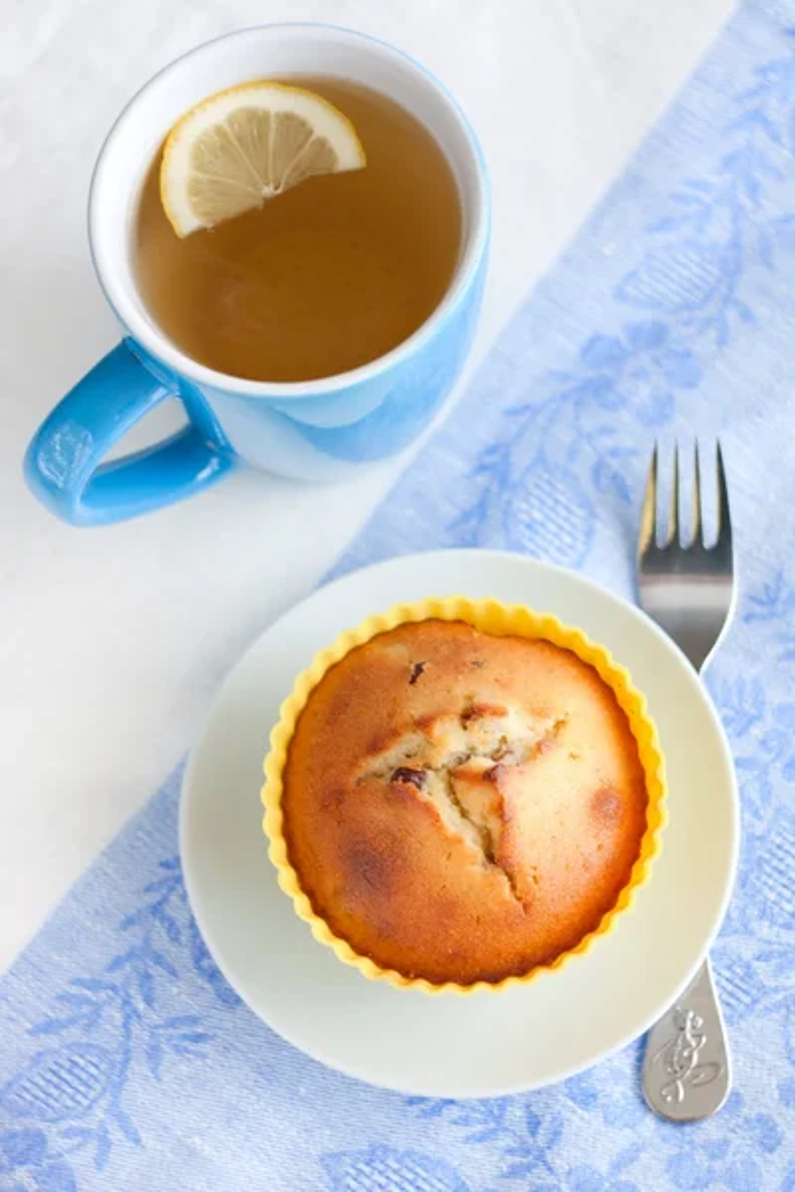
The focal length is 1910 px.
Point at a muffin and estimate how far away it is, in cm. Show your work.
Position in the image: (464, 797)
Endpoints: (285, 877), (646, 718)
Size in pixels = √((646 - 285)² + (877 - 718)²) = 394 px
Physical size ≈ 8.0 cm
Distance from the camera = focal length · physical size / size in pixels = 1910 · 8.0 / 394 = 38.8 cm
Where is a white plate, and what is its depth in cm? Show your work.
Position in the image: (479, 1020)
Endpoints: (185, 865), (734, 853)
Size in pixels = √((734 - 185)² + (865 - 853)²) = 549 px
Physical size ≈ 11.9 cm
Distance from the camera = focal length · physical size / size in pixels = 1910 · 11.9 / 549 = 41.4 cm
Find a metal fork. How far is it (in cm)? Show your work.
Position in the image: (698, 628)
Endpoints: (674, 455), (692, 1117)
Size in pixels = √((692 - 674)² + (1117 - 455)²) = 662 px
Physical size ≈ 15.2 cm
Distance from the camera = focal length · physical size / size in pixels = 1910 · 15.2 / 662 = 43.9 cm
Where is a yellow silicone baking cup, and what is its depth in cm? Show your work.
Position in the image: (489, 624)
Endpoints: (271, 859), (633, 684)
Size in pixels = √((633 - 271)² + (859 - 684)²) = 402 px
Physical size ≈ 8.5 cm
Distance from the camera = focal length · physical size / size in pixels = 1910 · 8.5 / 402 = 40.4 cm
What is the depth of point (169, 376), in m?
0.377
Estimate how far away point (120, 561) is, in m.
0.447
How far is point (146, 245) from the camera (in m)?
0.387
